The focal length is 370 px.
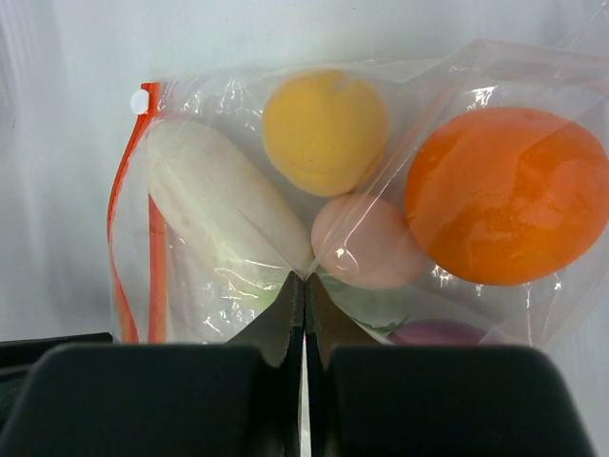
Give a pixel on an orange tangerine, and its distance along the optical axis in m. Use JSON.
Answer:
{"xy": [504, 195], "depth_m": 0.135}

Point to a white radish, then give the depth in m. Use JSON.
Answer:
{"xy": [219, 209], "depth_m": 0.181}

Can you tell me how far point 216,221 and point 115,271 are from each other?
12.8cm

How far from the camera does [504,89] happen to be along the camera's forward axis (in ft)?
0.612

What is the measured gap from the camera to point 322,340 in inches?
3.19

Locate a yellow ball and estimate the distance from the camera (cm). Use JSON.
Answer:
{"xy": [325, 129], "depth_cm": 16.3}

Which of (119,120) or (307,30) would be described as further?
(119,120)

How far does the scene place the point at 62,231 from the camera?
0.272 metres

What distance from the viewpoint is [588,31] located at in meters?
0.177

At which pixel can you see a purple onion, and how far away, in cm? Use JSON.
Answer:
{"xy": [439, 333], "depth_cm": 17.1}

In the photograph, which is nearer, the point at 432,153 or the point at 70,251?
the point at 432,153

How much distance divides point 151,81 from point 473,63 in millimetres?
194

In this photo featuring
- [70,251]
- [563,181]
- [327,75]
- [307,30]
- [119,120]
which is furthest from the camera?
[70,251]

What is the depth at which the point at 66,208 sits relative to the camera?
0.269 m

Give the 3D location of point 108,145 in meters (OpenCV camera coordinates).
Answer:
(-0.137, -0.060, 0.254)

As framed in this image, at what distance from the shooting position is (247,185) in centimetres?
18.6

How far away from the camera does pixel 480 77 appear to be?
0.189m

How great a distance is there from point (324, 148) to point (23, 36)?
0.837 ft

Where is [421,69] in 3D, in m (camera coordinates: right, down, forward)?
(0.060, -0.086, 0.196)

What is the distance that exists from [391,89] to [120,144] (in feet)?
0.594

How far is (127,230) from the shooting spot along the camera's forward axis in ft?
0.843
